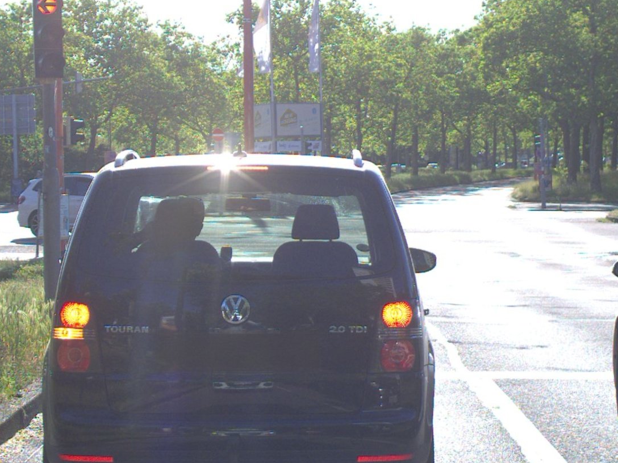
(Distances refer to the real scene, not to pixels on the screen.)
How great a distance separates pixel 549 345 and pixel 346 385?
33.3ft

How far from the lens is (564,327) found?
20201 millimetres

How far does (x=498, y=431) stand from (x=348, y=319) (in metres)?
3.95

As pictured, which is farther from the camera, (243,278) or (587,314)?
(587,314)

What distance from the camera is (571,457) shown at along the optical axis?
1065 centimetres

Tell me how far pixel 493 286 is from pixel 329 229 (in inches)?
790

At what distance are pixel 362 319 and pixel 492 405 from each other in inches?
206

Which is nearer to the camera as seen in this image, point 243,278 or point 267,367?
point 267,367

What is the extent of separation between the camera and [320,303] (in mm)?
8031

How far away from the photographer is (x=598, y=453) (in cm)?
1077

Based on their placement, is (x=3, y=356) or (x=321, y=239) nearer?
(x=321, y=239)

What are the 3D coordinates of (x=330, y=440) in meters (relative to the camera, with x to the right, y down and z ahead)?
(0.09, 0.84, 7.92)

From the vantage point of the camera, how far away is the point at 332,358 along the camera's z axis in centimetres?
800

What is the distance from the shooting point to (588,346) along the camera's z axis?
17907mm

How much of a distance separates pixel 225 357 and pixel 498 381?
6850 millimetres

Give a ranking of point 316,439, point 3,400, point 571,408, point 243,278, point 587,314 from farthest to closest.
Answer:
point 587,314 > point 571,408 > point 3,400 > point 243,278 > point 316,439

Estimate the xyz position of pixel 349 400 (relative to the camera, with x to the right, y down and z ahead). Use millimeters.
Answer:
(166, 688, 7971)

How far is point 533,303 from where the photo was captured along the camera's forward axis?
24507 millimetres

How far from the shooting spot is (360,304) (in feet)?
26.3

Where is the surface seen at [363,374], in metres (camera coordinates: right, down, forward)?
(0.22, 0.58, 8.02)

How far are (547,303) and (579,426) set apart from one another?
1223cm

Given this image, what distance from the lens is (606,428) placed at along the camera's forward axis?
479 inches

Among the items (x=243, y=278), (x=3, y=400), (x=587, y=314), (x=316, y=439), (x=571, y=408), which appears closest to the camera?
(x=316, y=439)
